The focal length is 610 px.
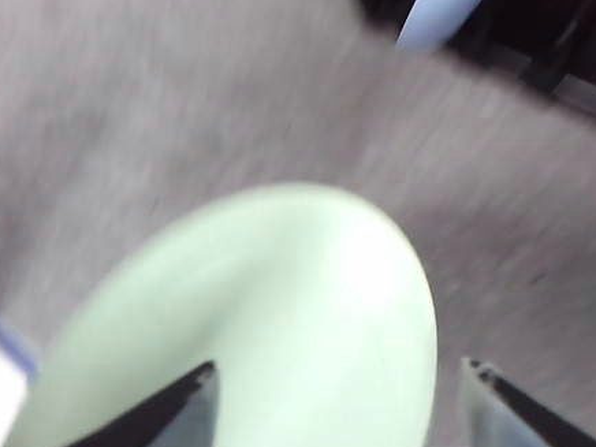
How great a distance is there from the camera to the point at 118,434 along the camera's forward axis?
0.095m

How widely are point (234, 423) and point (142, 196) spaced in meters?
0.313

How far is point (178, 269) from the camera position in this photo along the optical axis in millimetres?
238

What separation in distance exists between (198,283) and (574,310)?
9.82 inches

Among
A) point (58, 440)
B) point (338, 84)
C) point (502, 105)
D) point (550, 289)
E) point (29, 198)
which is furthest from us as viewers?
point (29, 198)

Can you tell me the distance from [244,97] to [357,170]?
0.388ft

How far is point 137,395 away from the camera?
9.11 inches

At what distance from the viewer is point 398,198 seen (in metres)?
0.433

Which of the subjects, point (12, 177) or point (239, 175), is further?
point (12, 177)

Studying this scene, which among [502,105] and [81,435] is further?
[502,105]

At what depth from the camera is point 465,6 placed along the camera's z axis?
33.2 cm

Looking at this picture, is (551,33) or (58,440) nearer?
(58,440)

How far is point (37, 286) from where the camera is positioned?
0.531m

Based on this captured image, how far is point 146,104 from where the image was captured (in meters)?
0.538

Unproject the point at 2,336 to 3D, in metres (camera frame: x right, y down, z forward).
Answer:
(-0.244, 0.095, 0.532)

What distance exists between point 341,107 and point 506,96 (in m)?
0.121

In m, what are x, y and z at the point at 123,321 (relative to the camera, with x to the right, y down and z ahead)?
(-0.065, 0.037, 0.237)

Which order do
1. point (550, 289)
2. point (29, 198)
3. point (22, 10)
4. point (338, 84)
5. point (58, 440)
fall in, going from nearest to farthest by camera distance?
point (58, 440), point (550, 289), point (338, 84), point (29, 198), point (22, 10)

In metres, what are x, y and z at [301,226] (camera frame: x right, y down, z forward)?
(0.001, 0.001, 0.229)

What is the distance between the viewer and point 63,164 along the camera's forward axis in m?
0.555

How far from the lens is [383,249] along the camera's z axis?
219 millimetres

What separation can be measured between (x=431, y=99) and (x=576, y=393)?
0.222 metres

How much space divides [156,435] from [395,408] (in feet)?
0.439
